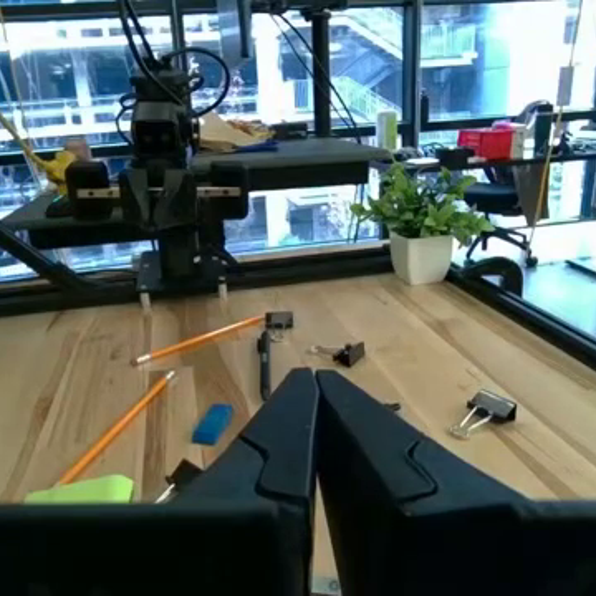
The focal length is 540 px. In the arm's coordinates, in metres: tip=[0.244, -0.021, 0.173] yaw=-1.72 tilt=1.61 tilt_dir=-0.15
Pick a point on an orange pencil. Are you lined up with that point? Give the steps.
Orange pencil: at (116, 429)
Spot straight below the gripper: below the picture
Gap right in the picture ≈ -0.145 m
Gap up in the picture ≈ 0.292 m
Picture right, in the arm's axes = (cos(yaw), sin(yaw)) = (cos(-1.72), sin(-1.72)) = (-0.149, -0.989)
Picture up, in the arm's axes = (-sin(yaw), cos(yaw)) = (0.989, -0.149)
Move = gap right × picture right + gap up × picture up = -0.145 × (-0.149, -0.989) + 0.292 × (0.989, -0.149) = (0.310, 0.100) m
Target = tip + move = (0.244, -0.021) + (0.310, 0.100) = (0.554, 0.079) m
Length of the move = √(0.310² + 0.100²) = 0.326 m
Lined up (within 0.02 m)? 0.326 ≥ 0.02, so no
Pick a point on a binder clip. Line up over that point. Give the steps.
Binder clip: at (495, 408)
Spot straight below the gripper: below the picture
Gap right in the picture ≈ 0.165 m
Gap up in the picture ≈ 0.289 m
Picture right, in the arm's axes = (cos(yaw), sin(yaw)) = (cos(-1.72), sin(-1.72)) = (-0.149, -0.989)
Picture up, in the arm's axes = (-sin(yaw), cos(yaw)) = (0.989, -0.149)
Move = gap right × picture right + gap up × picture up = 0.165 × (-0.149, -0.989) + 0.289 × (0.989, -0.149) = (0.261, -0.206) m
Target = tip + move = (0.244, -0.021) + (0.261, -0.206) = (0.505, -0.227) m
Length of the move = √(0.261² + (-0.206)²) = 0.333 m
Lined up to begin with (within 0.02 m)? 0.333 ≥ 0.02, so no
